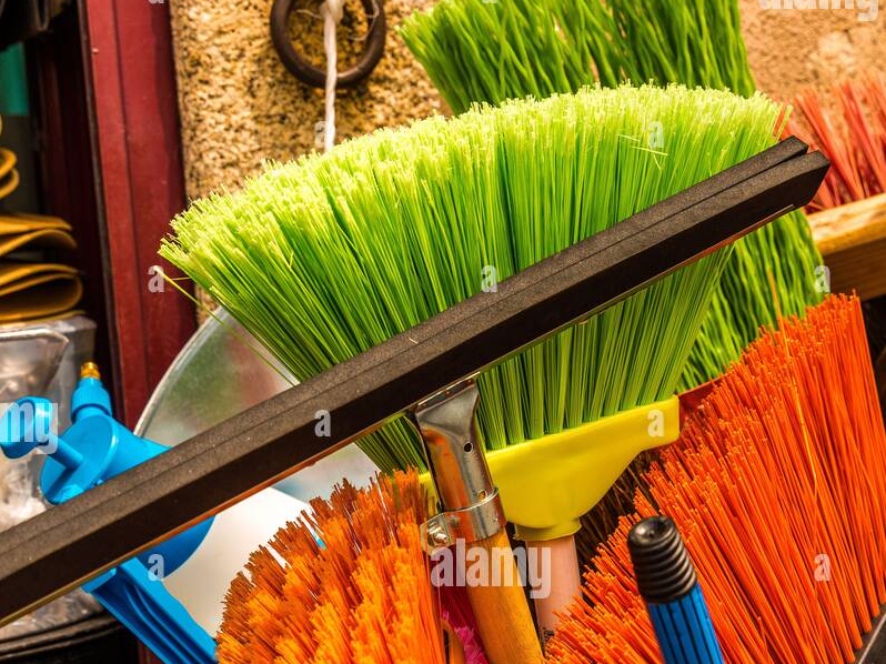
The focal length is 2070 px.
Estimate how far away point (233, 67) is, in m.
1.269
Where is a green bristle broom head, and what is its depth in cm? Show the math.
Pixel: (473, 238)
Endpoints: (194, 280), (773, 141)
Size in the image = √((773 - 194)² + (280 - 141)²) = 595 px
Actual size ≈ 30.2 cm
Depth = focal length × actual size / size in the image = 2070 × 30.2 / 595 = 105.1 cm
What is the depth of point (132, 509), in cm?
92.0
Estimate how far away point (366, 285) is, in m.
1.045
